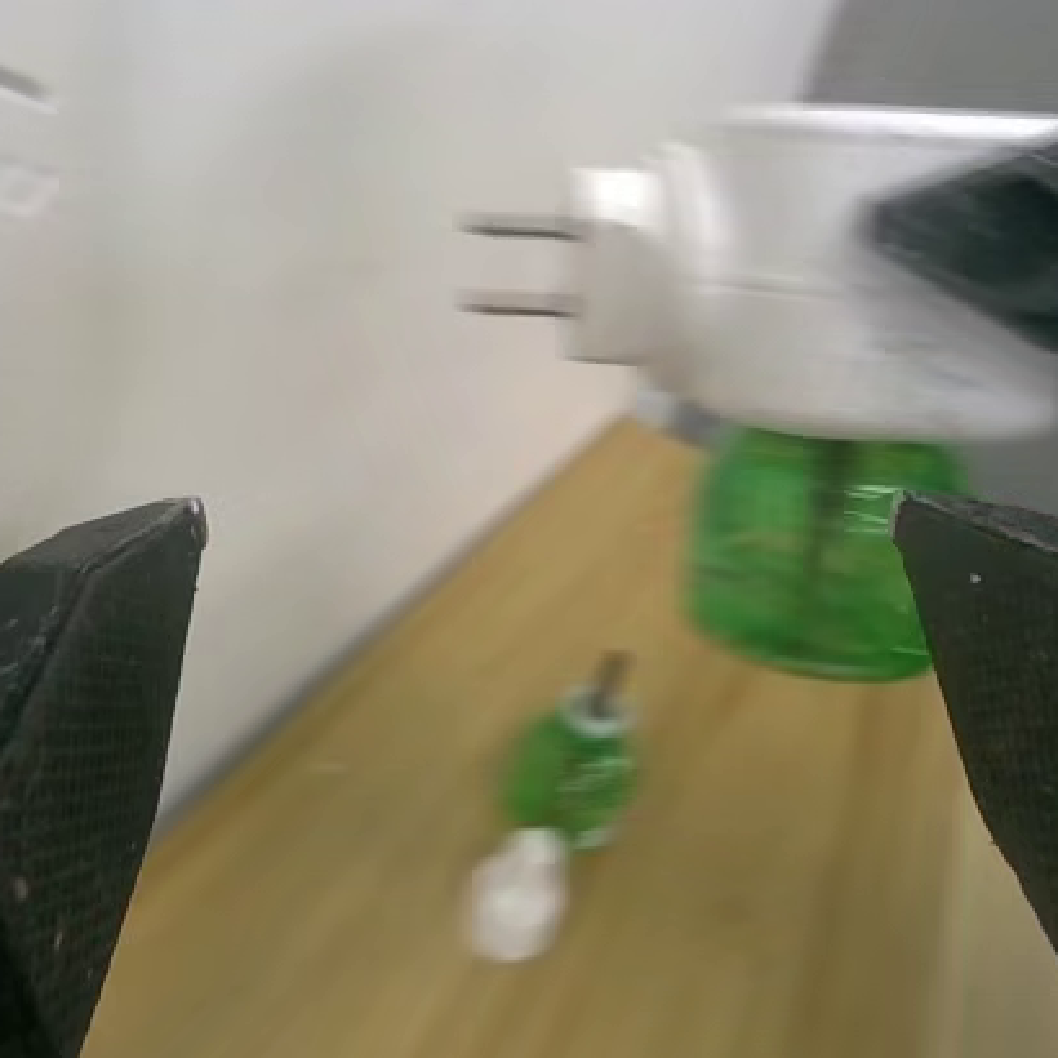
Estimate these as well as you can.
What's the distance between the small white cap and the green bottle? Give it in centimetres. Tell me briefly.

About 19.0 centimeters.

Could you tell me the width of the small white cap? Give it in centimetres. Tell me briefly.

3.0 centimeters

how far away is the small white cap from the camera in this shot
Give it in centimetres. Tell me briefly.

30.5 centimeters or so.

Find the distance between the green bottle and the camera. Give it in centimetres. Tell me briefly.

16.1 centimeters or so.

